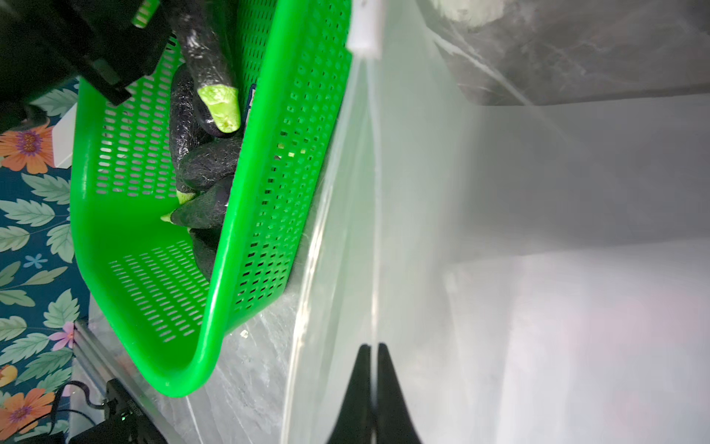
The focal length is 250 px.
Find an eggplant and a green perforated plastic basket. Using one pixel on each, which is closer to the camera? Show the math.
Eggplant: pixel (210, 161), depth ≈ 24.9 cm
Green perforated plastic basket: pixel (171, 315), depth ≈ 22.3 cm
Depths: 22.3 < 24.9
Closer: green perforated plastic basket
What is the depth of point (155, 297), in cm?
23.5
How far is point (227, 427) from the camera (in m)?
0.299
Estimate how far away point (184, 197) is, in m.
0.304
